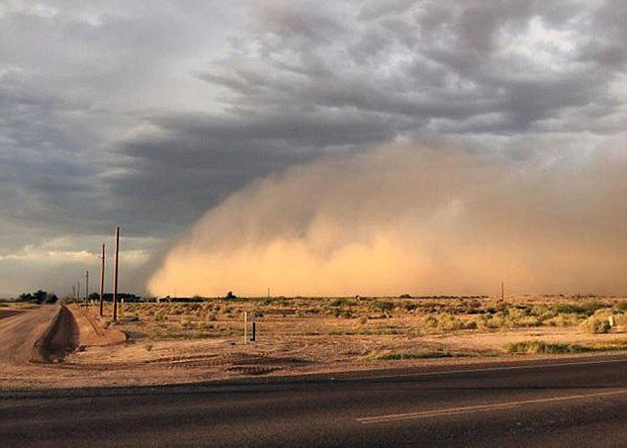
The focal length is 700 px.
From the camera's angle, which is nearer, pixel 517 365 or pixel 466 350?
pixel 517 365

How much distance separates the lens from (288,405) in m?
12.9

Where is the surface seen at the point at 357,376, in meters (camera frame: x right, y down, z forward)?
(1.15, 3.99, 18.31)

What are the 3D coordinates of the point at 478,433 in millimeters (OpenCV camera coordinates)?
(2377, 3026, 10086)

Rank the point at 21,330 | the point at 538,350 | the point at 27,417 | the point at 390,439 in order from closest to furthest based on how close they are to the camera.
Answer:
the point at 390,439 → the point at 27,417 → the point at 538,350 → the point at 21,330

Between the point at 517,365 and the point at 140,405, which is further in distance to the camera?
the point at 517,365

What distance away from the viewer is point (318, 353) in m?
27.5

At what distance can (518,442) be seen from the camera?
9.48 meters

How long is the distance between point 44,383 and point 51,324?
44007 millimetres

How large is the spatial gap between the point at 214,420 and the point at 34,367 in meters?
14.9

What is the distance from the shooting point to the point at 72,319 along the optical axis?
234ft

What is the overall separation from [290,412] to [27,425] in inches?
167

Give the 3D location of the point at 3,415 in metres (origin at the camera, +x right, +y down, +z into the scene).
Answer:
(-5.36, 3.31, 12.07)

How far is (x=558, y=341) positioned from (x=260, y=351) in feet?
49.8

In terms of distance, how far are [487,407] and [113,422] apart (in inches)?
251

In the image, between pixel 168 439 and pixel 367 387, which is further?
pixel 367 387

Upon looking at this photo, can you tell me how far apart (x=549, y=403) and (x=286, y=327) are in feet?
130

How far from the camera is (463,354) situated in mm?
26641

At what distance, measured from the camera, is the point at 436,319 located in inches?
2264

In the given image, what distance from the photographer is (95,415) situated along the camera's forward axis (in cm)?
1184

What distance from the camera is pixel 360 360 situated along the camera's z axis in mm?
24125

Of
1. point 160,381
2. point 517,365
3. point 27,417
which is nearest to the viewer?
point 27,417

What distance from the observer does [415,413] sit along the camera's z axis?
38.3ft
